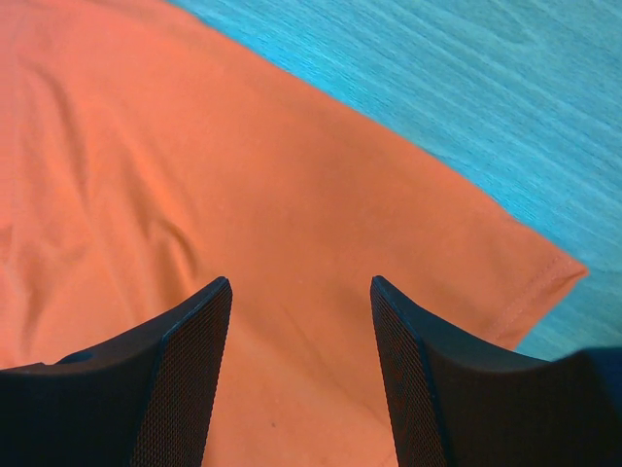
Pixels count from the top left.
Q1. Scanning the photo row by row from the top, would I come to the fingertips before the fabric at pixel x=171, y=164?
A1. No.

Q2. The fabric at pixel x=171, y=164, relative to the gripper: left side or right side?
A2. Left, as far as I can tell.

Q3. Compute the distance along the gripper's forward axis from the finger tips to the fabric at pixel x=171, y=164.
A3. 12.2 centimetres from the fingertips.

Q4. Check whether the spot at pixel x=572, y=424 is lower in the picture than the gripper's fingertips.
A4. Yes.

